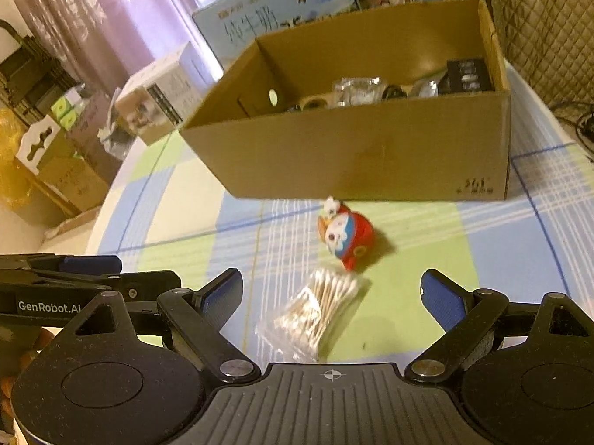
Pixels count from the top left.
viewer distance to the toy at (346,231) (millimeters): 282
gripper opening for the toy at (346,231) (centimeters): 4.1
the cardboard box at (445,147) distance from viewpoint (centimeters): 25.4
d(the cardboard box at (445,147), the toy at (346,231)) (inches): 4.4
